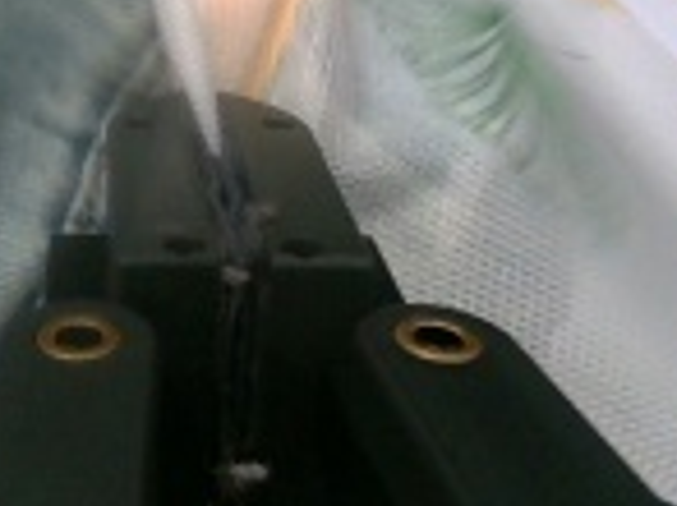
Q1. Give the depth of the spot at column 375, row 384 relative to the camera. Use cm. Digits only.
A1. 7.4

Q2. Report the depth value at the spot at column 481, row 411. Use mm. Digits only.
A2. 71

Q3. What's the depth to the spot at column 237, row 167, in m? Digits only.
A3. 0.098

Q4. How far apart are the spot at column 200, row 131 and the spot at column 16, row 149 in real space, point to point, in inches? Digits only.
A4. 0.9

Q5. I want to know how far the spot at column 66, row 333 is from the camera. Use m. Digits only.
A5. 0.074

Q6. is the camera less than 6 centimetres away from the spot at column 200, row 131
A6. No.

